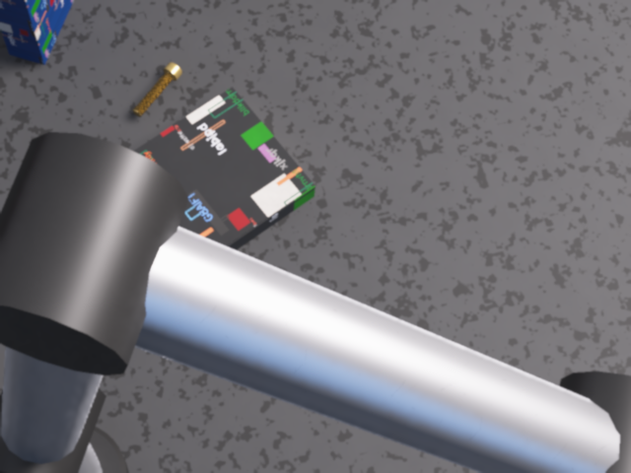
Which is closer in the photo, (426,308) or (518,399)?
(518,399)

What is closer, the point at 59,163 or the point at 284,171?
the point at 59,163

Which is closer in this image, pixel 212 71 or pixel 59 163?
pixel 59 163

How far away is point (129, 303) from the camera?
501 millimetres

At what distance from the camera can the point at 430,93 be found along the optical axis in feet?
3.983

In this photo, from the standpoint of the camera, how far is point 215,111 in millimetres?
1171

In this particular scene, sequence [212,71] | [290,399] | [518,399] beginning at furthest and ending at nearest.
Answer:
[212,71] > [518,399] > [290,399]

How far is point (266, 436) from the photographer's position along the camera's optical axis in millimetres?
1084

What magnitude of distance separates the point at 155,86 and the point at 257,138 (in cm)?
11.2

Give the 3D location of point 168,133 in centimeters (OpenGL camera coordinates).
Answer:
(-13.2, 9.2, -116.1)

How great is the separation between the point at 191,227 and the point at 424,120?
0.796 feet

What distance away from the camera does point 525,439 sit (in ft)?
1.996

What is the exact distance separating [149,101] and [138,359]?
0.242 meters

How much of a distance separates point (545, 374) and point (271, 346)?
2.020ft

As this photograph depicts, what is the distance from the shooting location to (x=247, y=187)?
3.753 feet

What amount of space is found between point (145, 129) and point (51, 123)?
85 millimetres

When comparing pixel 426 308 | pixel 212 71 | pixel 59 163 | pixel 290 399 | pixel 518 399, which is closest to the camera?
pixel 59 163

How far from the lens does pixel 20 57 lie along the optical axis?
1209 mm

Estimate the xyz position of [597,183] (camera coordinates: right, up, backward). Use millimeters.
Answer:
(258, 48, -1185)

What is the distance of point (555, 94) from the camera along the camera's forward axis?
3.999ft

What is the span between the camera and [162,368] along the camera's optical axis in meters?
1.102

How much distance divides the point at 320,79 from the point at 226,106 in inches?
3.92

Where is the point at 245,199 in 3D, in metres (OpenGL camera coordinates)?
(-0.061, 0.032, -1.140)
